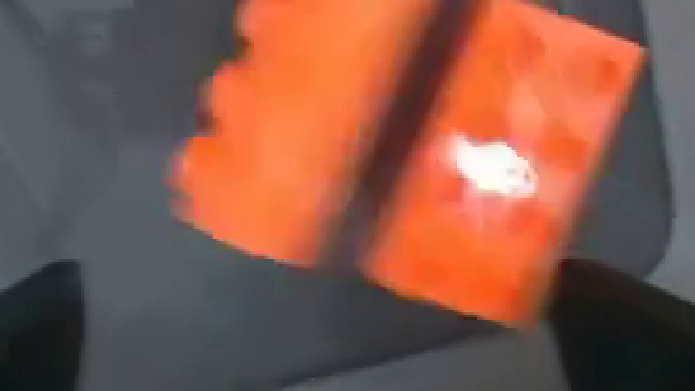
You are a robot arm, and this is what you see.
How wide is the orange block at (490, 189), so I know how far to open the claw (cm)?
It's about 3.4 cm across.
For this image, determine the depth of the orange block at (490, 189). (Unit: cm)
Its depth is about 15.6 cm.
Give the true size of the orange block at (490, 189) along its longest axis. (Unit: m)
0.058 m, roughly.
